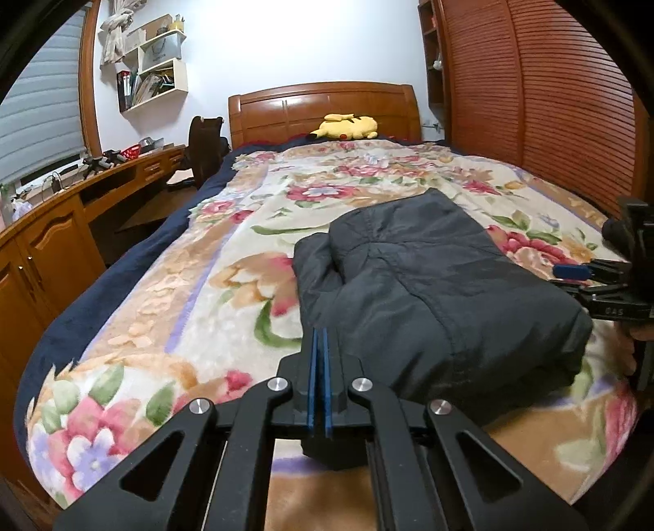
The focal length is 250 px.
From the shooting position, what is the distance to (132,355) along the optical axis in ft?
0.76

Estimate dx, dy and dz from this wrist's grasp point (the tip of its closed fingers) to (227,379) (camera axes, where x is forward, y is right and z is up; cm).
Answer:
(7.9, -8.8, -6.3)

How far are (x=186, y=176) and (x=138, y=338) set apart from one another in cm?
135.2

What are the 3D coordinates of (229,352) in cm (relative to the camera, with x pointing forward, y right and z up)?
(23.9, -9.5, -8.0)

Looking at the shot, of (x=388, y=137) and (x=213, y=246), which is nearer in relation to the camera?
(x=213, y=246)

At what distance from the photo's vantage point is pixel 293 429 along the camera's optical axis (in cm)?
6.4

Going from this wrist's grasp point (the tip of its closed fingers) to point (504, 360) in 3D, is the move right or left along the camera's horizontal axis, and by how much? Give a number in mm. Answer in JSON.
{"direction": "right", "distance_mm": 109}

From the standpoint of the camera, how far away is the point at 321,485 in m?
0.12

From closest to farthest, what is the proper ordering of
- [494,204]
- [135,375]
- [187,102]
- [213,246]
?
[135,375], [213,246], [494,204], [187,102]

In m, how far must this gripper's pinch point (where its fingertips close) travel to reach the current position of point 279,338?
0.13

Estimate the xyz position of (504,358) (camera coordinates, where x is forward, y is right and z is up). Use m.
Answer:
(0.116, 0.109, -0.050)

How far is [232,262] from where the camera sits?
1.288 feet

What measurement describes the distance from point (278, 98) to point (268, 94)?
0.09m

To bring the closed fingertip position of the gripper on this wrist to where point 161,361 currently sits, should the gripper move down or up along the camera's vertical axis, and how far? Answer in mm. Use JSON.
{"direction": "down", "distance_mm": 61}

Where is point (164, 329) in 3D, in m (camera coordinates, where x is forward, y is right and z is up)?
(0.271, -0.199, -0.069)

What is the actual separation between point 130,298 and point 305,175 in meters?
0.74

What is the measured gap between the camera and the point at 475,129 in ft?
3.87

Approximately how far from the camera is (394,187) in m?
0.70

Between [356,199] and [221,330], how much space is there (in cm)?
46.9

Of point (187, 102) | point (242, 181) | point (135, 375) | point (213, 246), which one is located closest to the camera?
point (135, 375)

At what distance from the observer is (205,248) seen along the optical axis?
45.2cm

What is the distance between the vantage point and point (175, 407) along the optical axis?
0.585 ft

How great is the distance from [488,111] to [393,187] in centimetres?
106.9

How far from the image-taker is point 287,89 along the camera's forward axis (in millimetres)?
1485

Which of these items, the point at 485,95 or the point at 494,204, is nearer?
the point at 494,204

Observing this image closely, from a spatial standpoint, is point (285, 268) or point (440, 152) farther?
point (440, 152)

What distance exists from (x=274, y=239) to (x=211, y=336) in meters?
0.23
